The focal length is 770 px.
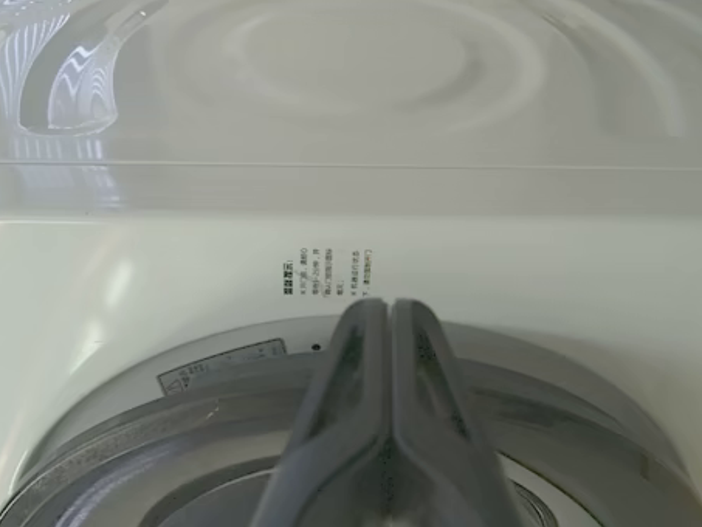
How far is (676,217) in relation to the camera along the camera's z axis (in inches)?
14.00

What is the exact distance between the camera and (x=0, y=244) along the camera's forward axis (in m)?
0.36

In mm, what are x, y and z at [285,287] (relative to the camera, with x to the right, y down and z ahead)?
(-33, 12, 379)

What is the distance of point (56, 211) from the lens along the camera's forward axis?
0.36 metres

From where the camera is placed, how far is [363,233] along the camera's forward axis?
0.36 m

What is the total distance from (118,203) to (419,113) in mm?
181

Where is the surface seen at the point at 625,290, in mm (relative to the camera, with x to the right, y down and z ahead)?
(138, 13, 378)

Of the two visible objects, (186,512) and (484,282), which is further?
(186,512)

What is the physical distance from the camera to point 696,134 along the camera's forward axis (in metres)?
0.42

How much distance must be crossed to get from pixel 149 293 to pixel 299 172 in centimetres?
9.7

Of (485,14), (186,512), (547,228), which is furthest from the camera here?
(485,14)

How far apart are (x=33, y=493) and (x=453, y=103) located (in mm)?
317

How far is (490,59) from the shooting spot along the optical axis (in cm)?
50.7

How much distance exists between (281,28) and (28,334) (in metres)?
0.28

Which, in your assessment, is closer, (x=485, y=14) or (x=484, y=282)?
(x=484, y=282)

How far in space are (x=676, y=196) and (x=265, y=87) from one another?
0.25 metres

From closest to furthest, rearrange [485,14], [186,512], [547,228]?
1. [547,228]
2. [186,512]
3. [485,14]

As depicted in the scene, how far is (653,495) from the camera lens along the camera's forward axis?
39.5 centimetres

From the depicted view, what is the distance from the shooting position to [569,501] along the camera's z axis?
43.2 cm

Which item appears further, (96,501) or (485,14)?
(485,14)

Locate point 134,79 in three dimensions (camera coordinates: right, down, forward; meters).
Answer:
(-0.138, -0.117, 0.472)

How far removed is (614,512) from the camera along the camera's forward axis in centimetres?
41.2

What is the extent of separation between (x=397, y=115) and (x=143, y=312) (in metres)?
0.18
